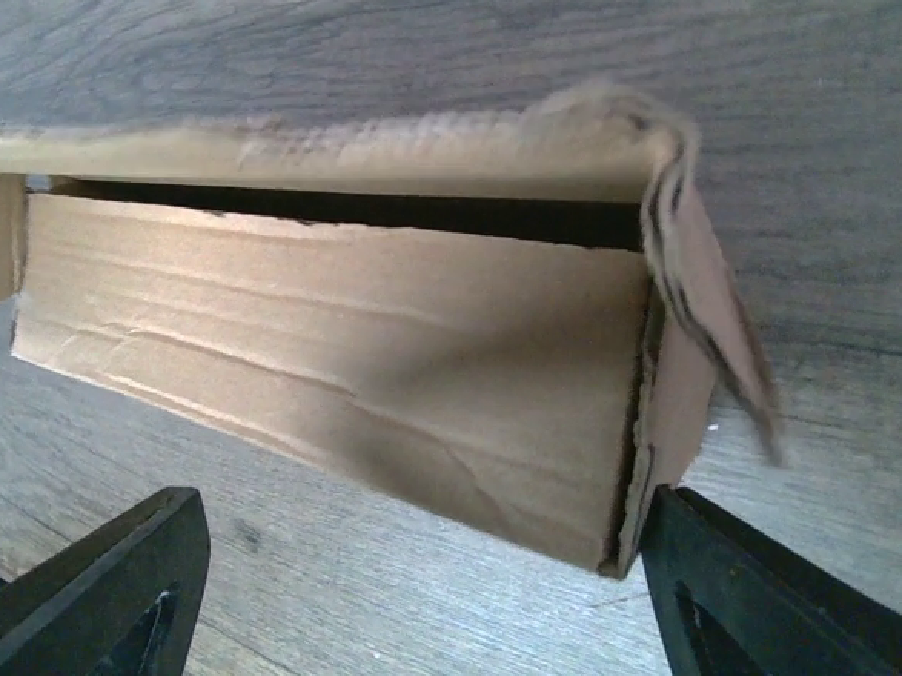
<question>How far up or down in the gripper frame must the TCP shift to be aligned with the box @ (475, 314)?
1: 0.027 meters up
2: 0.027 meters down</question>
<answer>1</answer>
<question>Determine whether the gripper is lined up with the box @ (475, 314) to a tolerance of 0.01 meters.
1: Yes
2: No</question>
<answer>2</answer>
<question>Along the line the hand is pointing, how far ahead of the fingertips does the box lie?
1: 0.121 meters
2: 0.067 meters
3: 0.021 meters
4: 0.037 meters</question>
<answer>3</answer>
